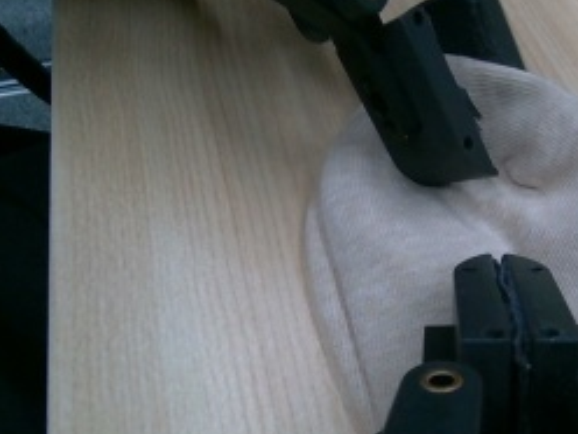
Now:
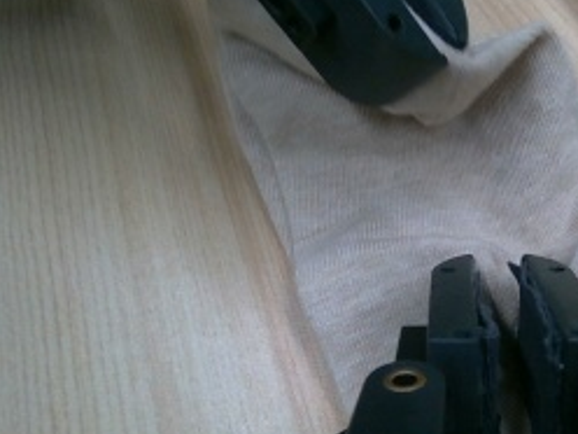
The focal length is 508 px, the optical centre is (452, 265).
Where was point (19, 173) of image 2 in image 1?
[197, 218]
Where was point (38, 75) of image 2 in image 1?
[208, 112]
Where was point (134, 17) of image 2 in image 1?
[304, 60]
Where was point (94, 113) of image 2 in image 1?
[272, 158]
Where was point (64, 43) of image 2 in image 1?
[233, 79]
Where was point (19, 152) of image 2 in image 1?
[195, 194]
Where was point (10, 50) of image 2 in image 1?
[177, 82]
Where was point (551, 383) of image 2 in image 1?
on the gripper
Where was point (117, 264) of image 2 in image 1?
[316, 333]
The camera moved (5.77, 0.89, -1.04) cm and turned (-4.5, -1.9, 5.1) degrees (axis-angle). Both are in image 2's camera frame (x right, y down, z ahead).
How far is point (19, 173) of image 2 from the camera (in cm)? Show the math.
Match in image 1: (197, 218)
Lens distortion: small
Corrected for the turn = (197, 218) rotated by (4.5, 1.9, -5.1) degrees = (211, 201)
Disparity in x = 211 - 19 = 192 px
Pixels from centre = 211 - 452 = -241 px
Depth = (focal length · move right - pixels from centre · move ahead) / disparity = (508 · 5.77 - (-241) · (-1.04)) / 192 = (2931.16 - 250.64) / 192 = 2680.52 / 192 = 14.0 cm
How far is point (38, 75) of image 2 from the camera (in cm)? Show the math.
Match in image 1: (208, 112)
Lens distortion: small
Corrected for the turn = (208, 112) rotated by (4.5, 1.9, -5.1) degrees = (208, 92)
Disparity in x = 208 - 38 = 170 px
Pixels from centre = 208 - 452 = -244 px
Depth = (focal length · move right - pixels from centre · move ahead) / disparity = (508 · 5.77 - (-244) · (-1.04)) / 170 = (2931.16 - 253.76) / 170 = 2677.4 / 170 = 15.7 cm
